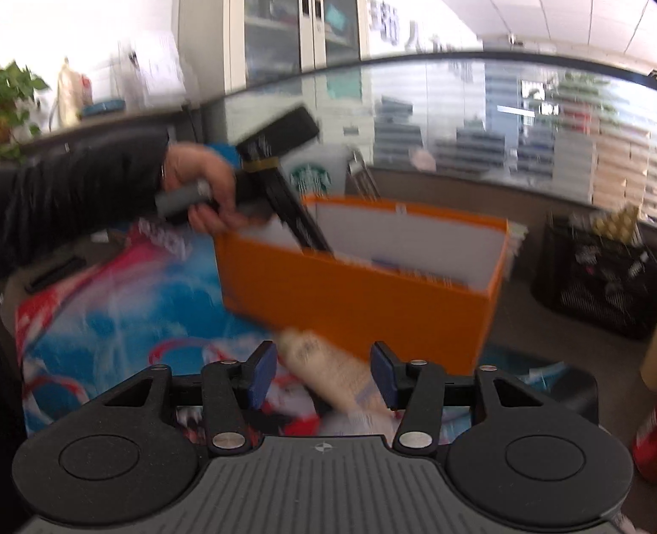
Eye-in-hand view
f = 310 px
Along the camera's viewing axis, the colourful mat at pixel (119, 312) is thirty-seven centimetres out.
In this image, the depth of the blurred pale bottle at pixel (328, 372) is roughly twenty-four centimetres.
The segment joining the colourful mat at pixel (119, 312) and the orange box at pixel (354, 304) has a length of thirty-four centimetres.
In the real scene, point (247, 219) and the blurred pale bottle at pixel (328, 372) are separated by seventeen centimetres, point to point.
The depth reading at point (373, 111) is fifty-five centimetres.
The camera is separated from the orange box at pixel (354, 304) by twenty-five centimetres.
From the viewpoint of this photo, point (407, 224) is forty-one centimetres away.
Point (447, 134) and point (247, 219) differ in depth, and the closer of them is point (247, 219).
